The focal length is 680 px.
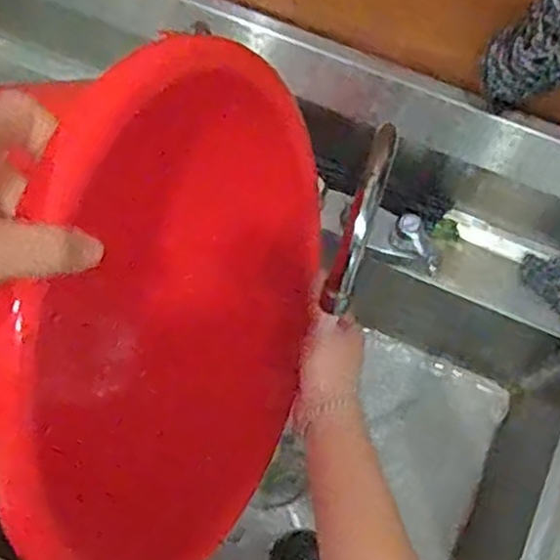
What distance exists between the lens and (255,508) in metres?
0.75

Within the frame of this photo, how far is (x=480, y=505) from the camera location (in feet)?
2.42

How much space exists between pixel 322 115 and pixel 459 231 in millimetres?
187

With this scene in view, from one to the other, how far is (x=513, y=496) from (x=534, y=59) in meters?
0.41

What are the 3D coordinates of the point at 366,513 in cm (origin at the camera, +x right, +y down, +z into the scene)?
(5.9, 15.8, 44.1)

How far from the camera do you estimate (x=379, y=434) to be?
2.551 feet

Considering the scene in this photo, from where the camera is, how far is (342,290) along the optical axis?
473 millimetres

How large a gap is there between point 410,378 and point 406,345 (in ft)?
0.14

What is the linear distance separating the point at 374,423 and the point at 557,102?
0.39 m

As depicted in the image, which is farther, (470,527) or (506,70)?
(470,527)

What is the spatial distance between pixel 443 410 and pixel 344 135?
35.6 centimetres

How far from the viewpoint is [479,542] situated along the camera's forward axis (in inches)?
27.37

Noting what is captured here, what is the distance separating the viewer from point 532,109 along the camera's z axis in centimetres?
59.9

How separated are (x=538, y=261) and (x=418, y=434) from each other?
0.24 m

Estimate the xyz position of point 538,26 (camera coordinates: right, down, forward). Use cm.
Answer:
(17.5, -16.9, 48.6)

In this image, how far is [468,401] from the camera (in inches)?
31.73

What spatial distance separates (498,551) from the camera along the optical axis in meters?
0.63

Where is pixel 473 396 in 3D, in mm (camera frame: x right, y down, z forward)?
(233, 142, 809)

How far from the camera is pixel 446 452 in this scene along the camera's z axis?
77.5 cm

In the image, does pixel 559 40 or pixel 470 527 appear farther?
pixel 470 527
